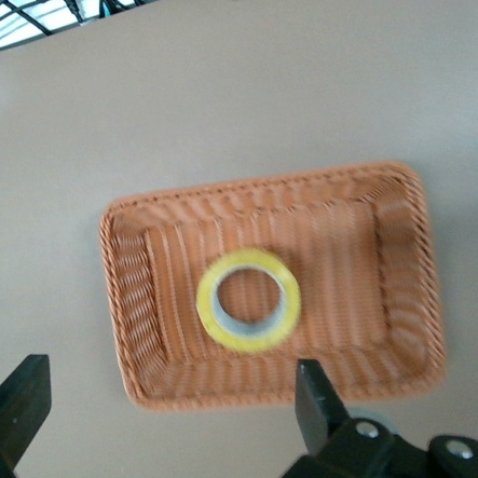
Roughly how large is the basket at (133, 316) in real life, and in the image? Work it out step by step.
Physical size: about 34.6 cm
Edge pixels: (111, 316), (435, 273)
Size in the image = sqrt((435 - 111)^2 + (316 - 273)^2) = 327 px
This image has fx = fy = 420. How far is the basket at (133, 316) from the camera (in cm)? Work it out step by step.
Distance = focal length * physical size / size in the image = 420 * 34.6 / 327 = 44.4 cm
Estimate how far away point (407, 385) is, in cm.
43.2
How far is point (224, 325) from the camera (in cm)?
47.5
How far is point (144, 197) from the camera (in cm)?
46.0
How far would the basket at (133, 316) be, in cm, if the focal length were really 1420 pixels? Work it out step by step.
Distance = focal length * physical size / size in the image = 1420 * 34.6 / 327 = 150.3 cm
